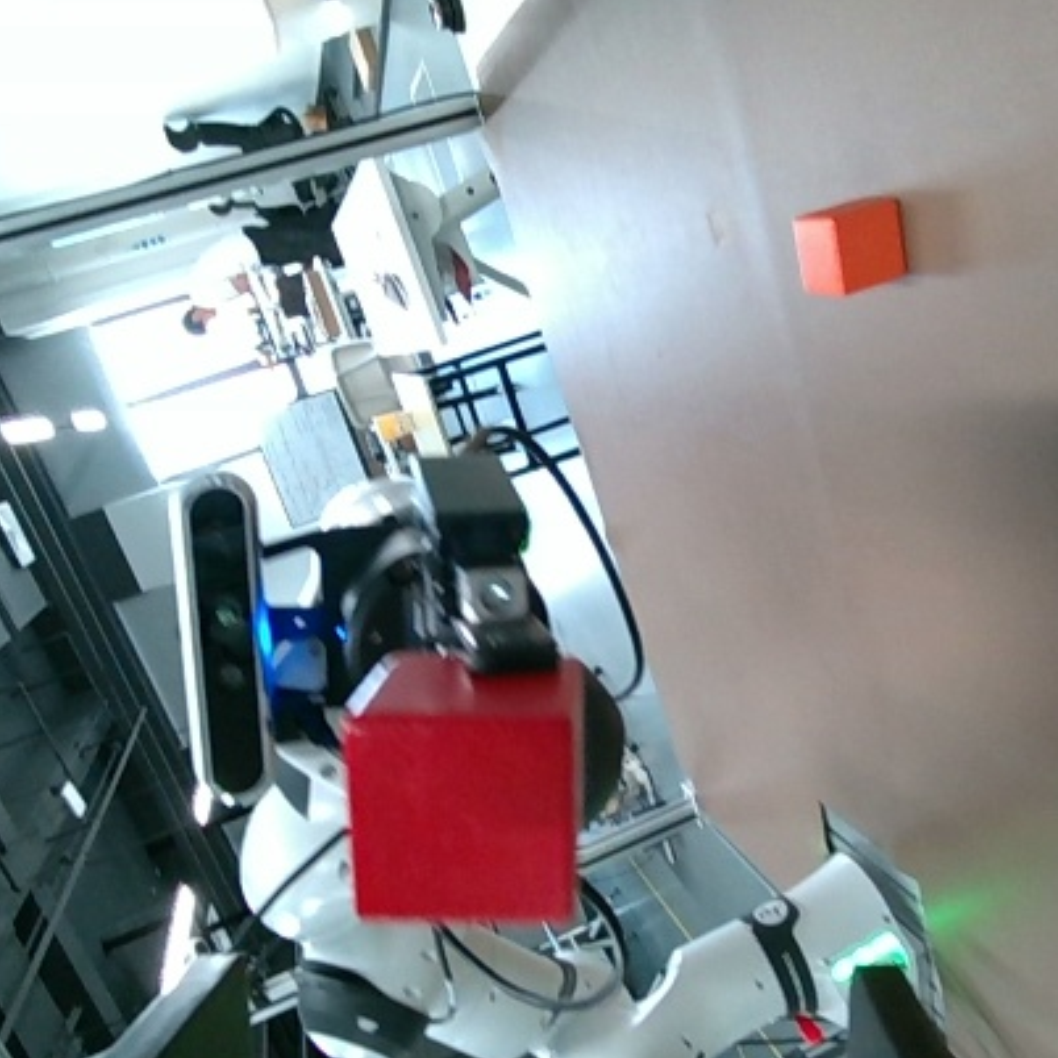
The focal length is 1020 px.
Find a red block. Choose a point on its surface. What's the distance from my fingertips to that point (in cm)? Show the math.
Where the fingertips would meet: at (560, 985), depth ≈ 16.4 cm
Red block: at (459, 761), depth ≈ 20.0 cm
Ahead = object depth − fingertip depth = 20.0 − 16.4 = 3.6 cm
Right of the fingertips ≈ -2.2 cm
Down from the fingertips ≈ -3.1 cm
Distance = √(ahead² + right² + down²) = √(3.6² + (-2.2)² + (-3.1)²) = 5.2 cm
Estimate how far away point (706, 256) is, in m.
0.916
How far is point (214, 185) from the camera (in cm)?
128.2
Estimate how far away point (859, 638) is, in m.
0.917
